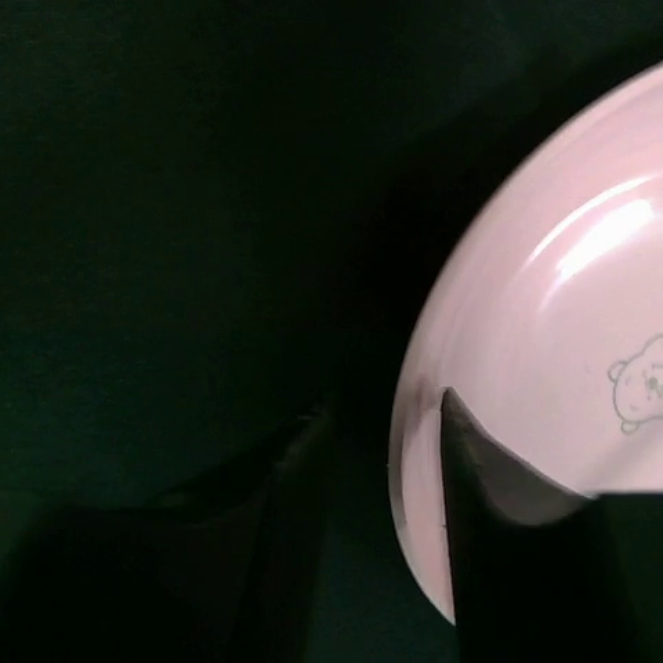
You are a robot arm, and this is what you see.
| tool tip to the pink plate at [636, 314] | 81 millimeters |
